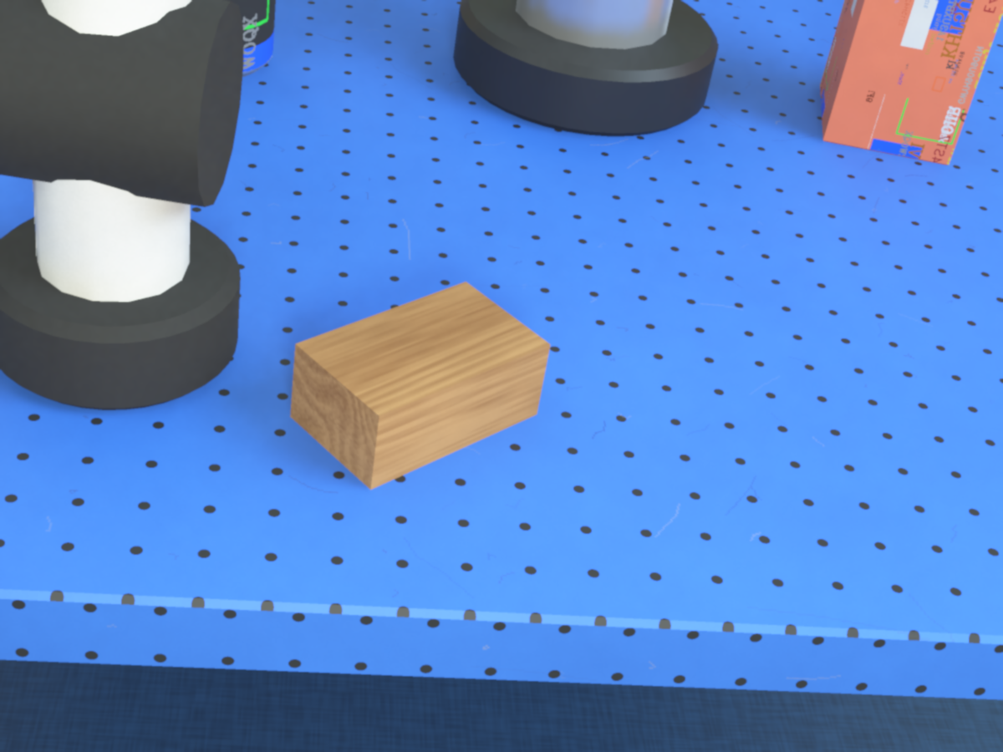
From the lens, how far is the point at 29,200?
24.01 inches

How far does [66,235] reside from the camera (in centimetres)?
48.8

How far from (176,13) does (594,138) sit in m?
0.303

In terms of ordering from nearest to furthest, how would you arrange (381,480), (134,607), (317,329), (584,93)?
(134,607) → (381,480) → (317,329) → (584,93)

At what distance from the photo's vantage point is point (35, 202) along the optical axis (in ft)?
1.633

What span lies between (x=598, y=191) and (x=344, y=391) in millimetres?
233

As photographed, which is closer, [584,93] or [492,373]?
[492,373]

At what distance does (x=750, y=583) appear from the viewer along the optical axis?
0.485 metres

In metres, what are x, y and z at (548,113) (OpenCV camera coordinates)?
(0.023, -0.126, 0.718)

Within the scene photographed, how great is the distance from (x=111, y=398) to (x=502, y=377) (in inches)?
5.20

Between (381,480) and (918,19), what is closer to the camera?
(381,480)

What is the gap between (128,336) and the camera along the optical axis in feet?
1.612

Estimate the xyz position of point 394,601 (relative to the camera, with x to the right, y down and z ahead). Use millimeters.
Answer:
(-33, 69, 457)

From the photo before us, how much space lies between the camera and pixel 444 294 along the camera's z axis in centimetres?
53.9

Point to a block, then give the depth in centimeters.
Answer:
[417,382], 49.5 centimeters

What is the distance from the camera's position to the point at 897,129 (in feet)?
2.450

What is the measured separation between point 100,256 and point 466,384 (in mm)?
127

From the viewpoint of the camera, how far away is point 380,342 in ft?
1.674
